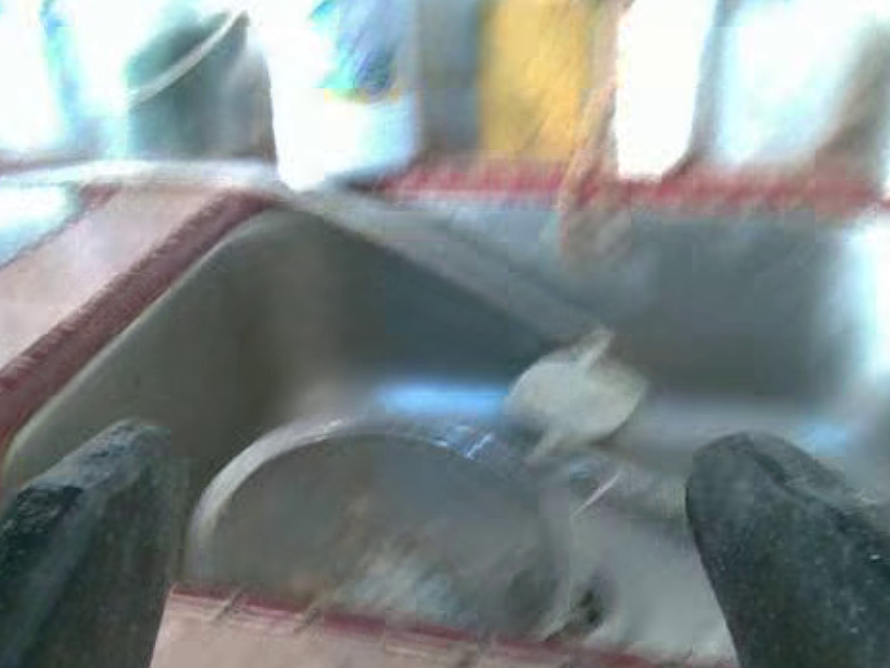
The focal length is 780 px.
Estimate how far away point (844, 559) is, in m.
0.07
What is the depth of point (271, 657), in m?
0.16
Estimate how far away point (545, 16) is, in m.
0.41
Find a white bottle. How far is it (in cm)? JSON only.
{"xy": [336, 23], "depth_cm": 38.9}
